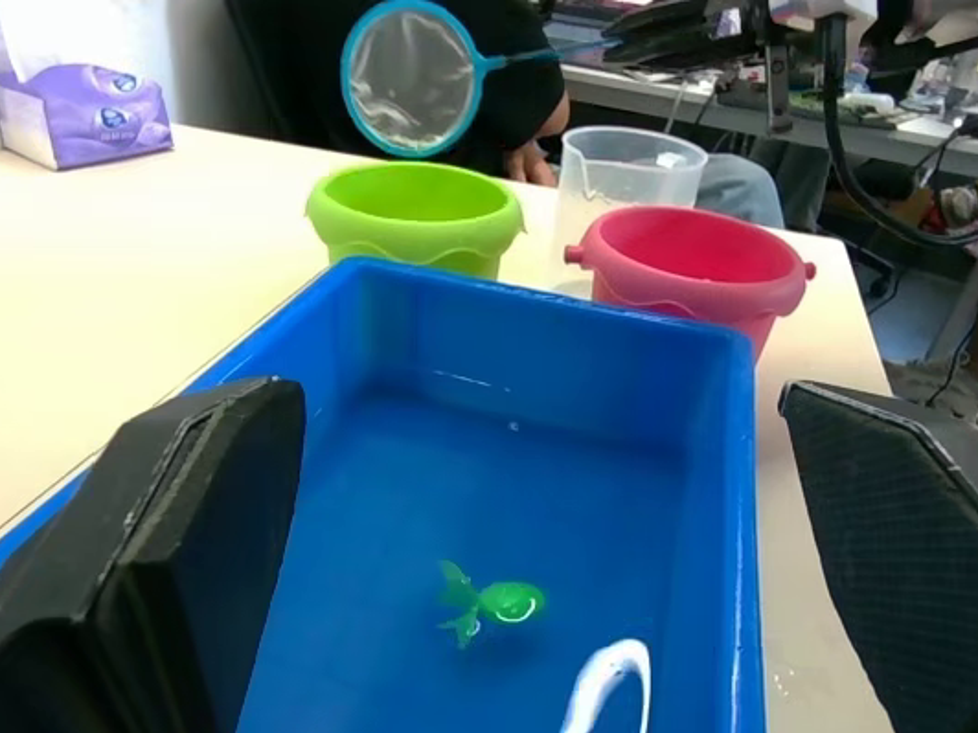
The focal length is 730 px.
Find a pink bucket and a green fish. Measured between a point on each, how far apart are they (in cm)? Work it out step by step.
Pink bucket: at (760, 285), depth ≈ 33.2 cm
Green fish: at (508, 601), depth ≈ 24.0 cm
Gap across the image ≈ 17.2 cm
Depth gap = 33.2 - 24.0 = 9.2 cm
Total distance = √(gap across the image² + depth gap²) = √(17.2² + 9.2²) = 19.5 cm
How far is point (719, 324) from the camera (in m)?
0.32
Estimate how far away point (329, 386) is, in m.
0.33
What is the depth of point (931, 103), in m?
1.10
